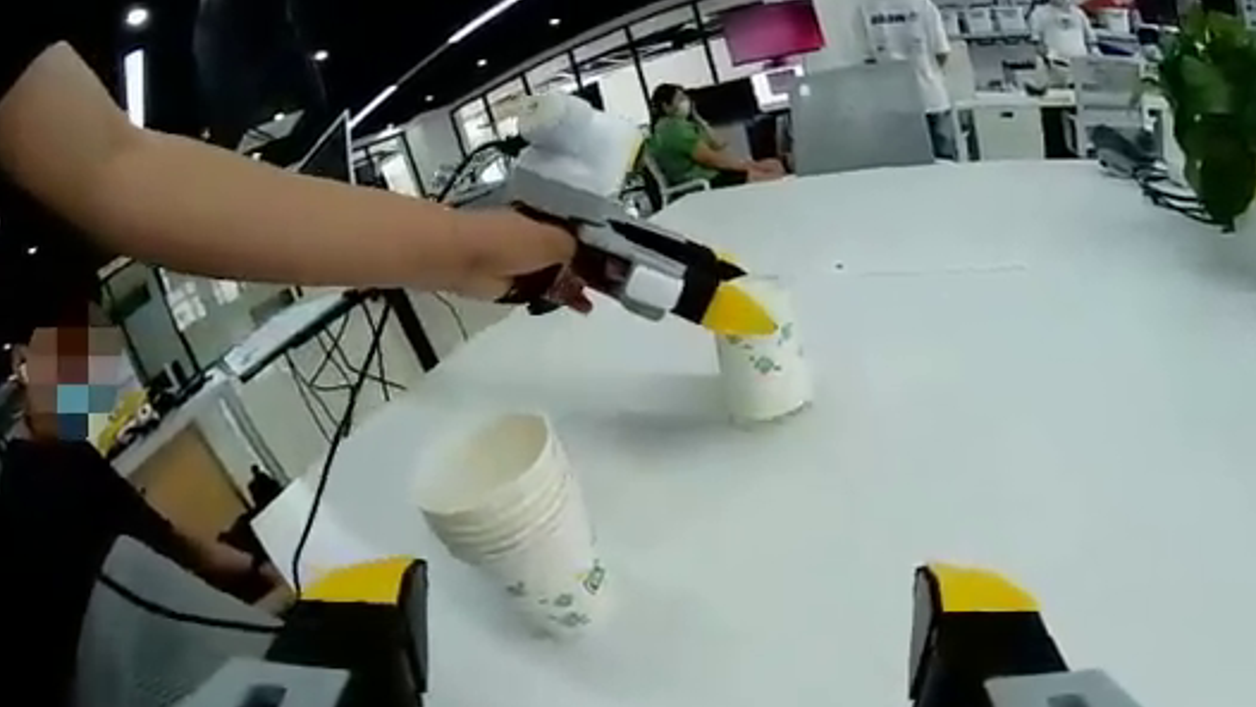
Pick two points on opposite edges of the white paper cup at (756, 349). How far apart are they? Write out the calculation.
True span ≈ 5.9 cm
Edges: (719, 356), (801, 341)
Span in pixels = sqrt((801 - 719)^2 + (356 - 341)^2) = 83 px
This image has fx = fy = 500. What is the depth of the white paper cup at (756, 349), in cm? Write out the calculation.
Distance = focal length * true span / span in pixels = 500 * 5.9 / 83 = 35.5 cm
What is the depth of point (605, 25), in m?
4.885
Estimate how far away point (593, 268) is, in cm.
29.6
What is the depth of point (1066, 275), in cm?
40.8
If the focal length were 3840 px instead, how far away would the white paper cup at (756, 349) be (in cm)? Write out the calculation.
Distance = focal length * true span / span in pixels = 3840 * 5.9 / 83 = 273.0 cm
